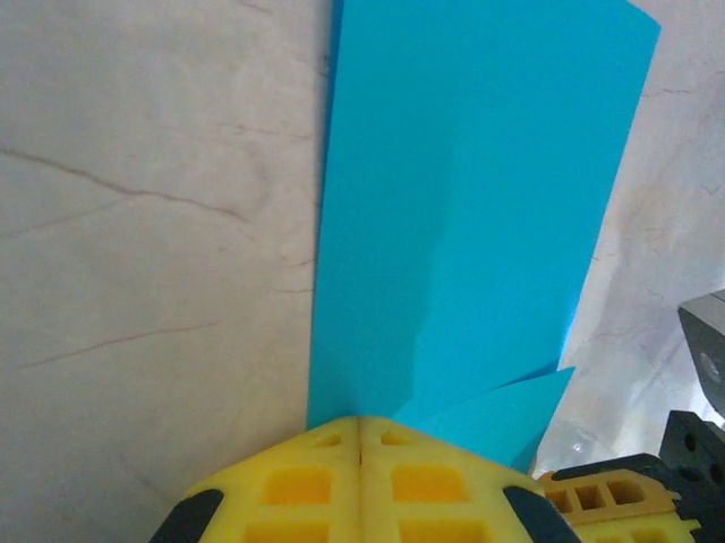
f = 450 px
> Which is nearer to us in this shot, point 267,221 or the paper near 476,204?
Point 267,221 sits closer.
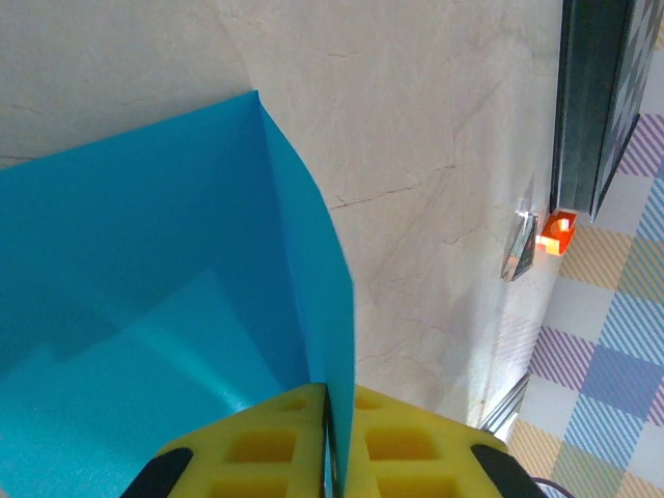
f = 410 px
> Which is nearer to us in this shot, the paper near 156,301 or point 84,118?
Point 84,118 sits closer.
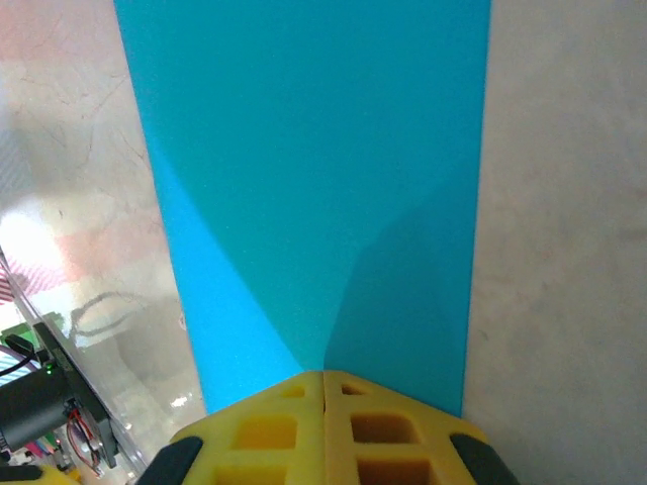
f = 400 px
> Which is nearer to us in this shot, the paper near 303,172 or point 215,313?
The paper near 303,172 sits closer.
